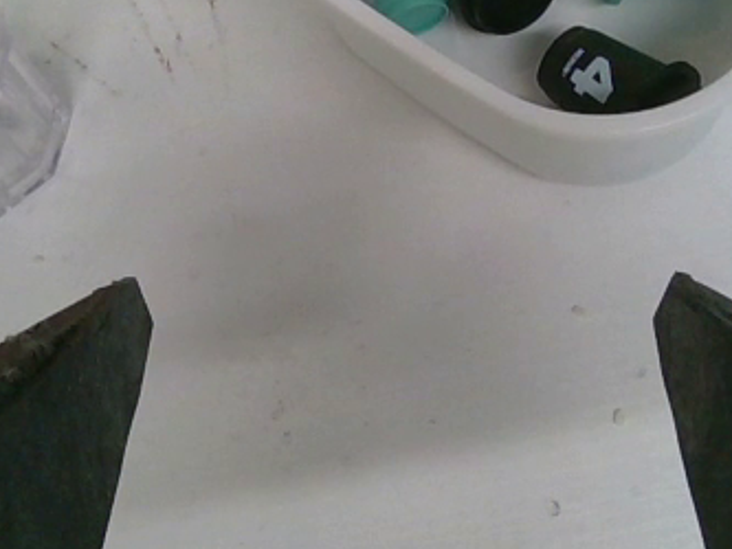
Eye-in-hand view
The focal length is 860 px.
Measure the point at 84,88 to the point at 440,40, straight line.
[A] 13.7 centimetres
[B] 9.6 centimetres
A
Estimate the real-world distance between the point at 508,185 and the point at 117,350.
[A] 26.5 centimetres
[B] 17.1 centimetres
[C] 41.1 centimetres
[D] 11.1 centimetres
B
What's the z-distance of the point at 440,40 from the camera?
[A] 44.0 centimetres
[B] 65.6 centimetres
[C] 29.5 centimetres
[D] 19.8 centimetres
C
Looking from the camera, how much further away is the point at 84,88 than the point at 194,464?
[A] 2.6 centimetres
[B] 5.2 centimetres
B
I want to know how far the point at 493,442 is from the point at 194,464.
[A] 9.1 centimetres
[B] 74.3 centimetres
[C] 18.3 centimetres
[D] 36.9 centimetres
A
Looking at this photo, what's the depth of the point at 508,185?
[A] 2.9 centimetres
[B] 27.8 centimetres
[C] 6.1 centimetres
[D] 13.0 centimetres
B
